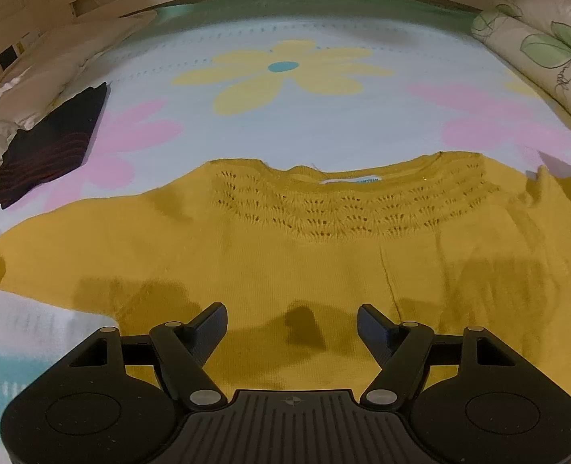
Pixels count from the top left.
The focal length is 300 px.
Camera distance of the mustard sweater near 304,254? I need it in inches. 9 inches
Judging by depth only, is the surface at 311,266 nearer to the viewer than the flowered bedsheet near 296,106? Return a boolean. true
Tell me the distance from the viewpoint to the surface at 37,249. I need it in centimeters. 24 centimeters
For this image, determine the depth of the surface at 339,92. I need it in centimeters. 36 centimeters
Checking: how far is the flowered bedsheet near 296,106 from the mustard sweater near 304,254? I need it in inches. 8 inches
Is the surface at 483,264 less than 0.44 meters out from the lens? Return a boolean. true
